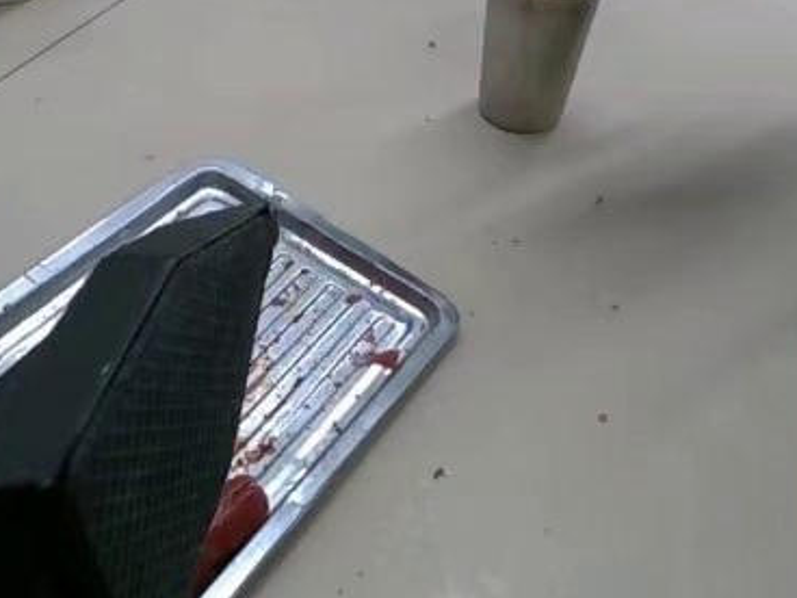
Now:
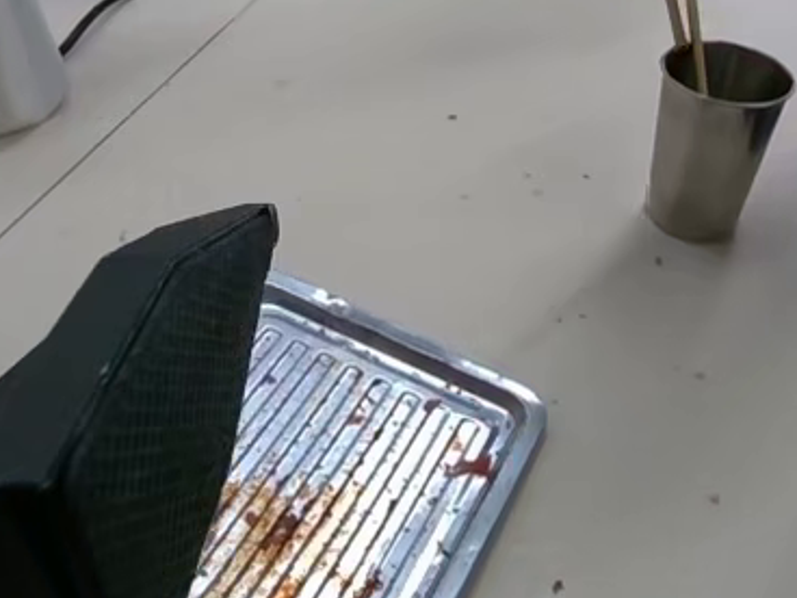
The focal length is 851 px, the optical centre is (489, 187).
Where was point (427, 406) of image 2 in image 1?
[349, 299]
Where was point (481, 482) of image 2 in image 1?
[385, 372]
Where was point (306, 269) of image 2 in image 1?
[258, 164]
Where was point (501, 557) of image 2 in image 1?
[390, 441]
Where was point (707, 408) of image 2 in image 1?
[616, 338]
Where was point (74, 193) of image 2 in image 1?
[51, 68]
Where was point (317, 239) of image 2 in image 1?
[275, 138]
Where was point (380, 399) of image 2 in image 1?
[305, 288]
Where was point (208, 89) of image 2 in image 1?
out of view
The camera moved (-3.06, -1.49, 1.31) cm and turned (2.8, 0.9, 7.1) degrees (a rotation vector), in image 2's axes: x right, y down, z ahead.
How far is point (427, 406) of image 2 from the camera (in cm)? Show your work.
Match in image 1: (349, 299)
Lens distortion: small
With the camera's turn undone = (349, 299) rotated by (-2.8, -0.9, -7.1) degrees = (352, 359)
Parallax in x = 352 − 427 = -75 px
Pixels from centre = 352 − 489 = -137 px
Depth = (focal length × move right − pixels from centre × move ahead) / parallax = (851 × (-3.06) − (-137) × 1.31) / (-75) = (-2604.06 − (-179.47)) / (-75) = -2424.59 / (-75) = 32.3 cm
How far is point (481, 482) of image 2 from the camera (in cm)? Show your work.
Match in image 1: (385, 372)
Lens distortion: small
With the camera's turn undone = (385, 372) rotated by (-2.8, -0.9, -7.1) degrees = (397, 429)
Parallax in x = 397 − 481 = -84 px
Pixels from centre = 397 − 489 = -92 px
Depth = (focal length × move right − pixels from centre × move ahead) / parallax = (851 × (-3.06) − (-92) × 1.31) / (-84) = (-2604.06 − (-120.52)) / (-84) = -2483.54 / (-84) = 29.6 cm
